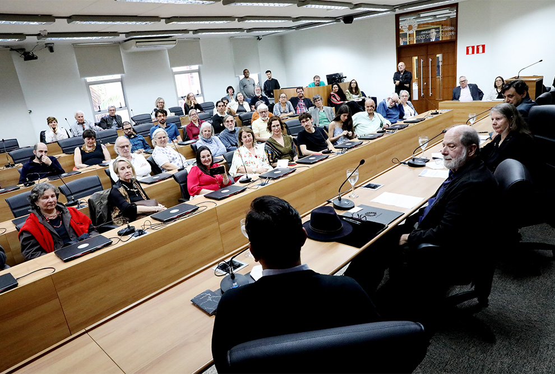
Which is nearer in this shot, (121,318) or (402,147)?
(121,318)

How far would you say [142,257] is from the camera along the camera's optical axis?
2.42m

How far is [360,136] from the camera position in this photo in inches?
205

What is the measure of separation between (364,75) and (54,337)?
11.8m

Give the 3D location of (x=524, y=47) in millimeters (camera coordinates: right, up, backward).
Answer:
(5782, 3268, -8602)

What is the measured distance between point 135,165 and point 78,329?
2.86 m

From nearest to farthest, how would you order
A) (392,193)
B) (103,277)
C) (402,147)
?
(103,277), (392,193), (402,147)

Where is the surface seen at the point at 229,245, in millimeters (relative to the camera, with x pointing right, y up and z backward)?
(-401, -486, -3035)

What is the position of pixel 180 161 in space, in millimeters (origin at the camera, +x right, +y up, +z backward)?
(-1393, 369, -5262)

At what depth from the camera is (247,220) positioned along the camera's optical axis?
128cm

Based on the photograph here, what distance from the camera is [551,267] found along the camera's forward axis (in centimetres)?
290

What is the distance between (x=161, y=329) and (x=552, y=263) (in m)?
3.02

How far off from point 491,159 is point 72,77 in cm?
1075

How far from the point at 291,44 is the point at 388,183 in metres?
12.2

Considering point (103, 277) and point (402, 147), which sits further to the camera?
point (402, 147)

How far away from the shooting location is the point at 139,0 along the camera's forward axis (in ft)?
18.2

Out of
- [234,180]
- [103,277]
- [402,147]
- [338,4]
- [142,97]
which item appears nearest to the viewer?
[103,277]

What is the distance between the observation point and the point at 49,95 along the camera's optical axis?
999 centimetres

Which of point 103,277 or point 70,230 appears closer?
point 103,277

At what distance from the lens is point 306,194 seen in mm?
3752

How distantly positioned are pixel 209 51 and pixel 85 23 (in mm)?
5893

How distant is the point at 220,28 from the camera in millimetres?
10164

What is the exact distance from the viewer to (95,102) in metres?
11.0
